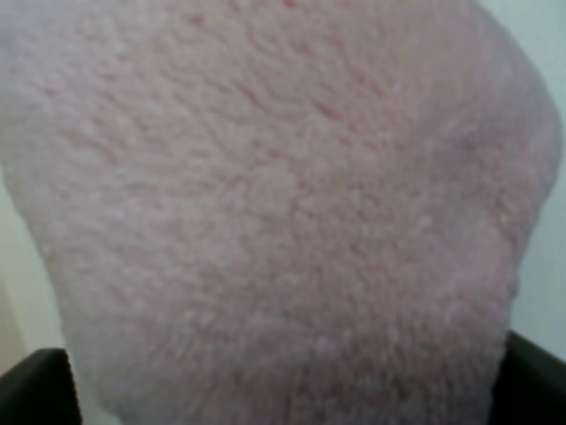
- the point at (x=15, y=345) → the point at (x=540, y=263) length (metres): 0.143
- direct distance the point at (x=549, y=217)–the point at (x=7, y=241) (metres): 0.140
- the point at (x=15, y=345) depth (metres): 0.153
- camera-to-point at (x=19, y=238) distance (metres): 0.146
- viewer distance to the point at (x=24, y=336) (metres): 0.153
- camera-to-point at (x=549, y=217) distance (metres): 0.132
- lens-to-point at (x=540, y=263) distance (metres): 0.133
